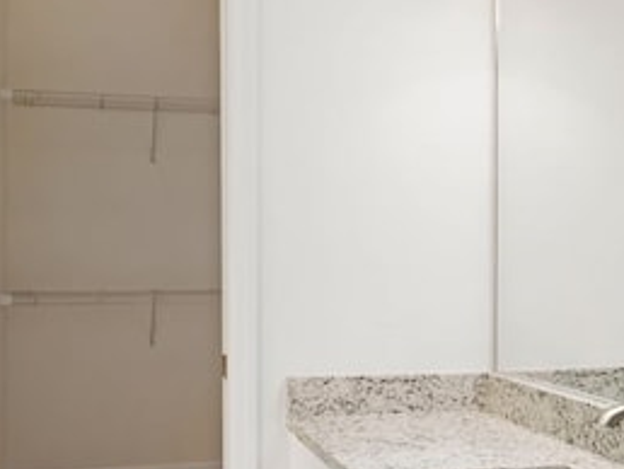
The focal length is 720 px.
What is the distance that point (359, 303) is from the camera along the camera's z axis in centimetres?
186

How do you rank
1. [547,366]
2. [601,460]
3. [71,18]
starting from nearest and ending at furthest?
[601,460]
[547,366]
[71,18]

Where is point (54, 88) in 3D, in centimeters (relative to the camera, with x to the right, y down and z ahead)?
(-134, -75, 368)

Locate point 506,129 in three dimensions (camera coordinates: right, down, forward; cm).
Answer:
(50, -27, 192)

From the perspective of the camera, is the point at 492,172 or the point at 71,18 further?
the point at 71,18

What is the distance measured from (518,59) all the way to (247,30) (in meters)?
0.69

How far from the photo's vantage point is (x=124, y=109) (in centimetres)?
381

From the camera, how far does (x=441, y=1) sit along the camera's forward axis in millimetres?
1948

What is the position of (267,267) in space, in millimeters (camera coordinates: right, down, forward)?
(-116, 84, 1802)

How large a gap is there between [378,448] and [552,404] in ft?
1.39

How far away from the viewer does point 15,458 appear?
3.60 meters

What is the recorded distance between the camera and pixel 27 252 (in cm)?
366

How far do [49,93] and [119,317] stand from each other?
122 cm

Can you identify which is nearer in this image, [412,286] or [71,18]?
[412,286]

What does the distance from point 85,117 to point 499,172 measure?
252cm

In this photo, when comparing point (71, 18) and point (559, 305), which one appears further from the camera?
point (71, 18)

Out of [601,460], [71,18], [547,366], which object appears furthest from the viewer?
[71,18]

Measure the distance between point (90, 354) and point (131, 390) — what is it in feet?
0.97

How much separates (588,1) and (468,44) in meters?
0.33

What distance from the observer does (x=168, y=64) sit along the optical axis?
153 inches

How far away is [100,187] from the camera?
3.79 m

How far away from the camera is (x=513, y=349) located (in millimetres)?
1871

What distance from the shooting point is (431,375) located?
1.90 m
